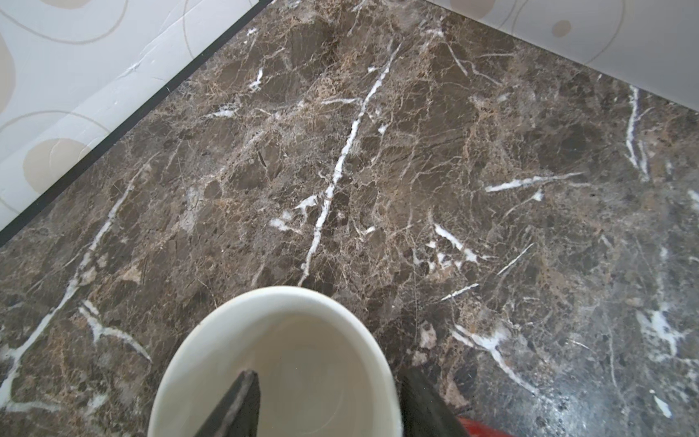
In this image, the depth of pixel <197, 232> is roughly 21.5 centimetres.
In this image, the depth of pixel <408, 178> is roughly 24.1 centimetres.
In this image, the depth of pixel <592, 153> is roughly 25.8 centimetres.
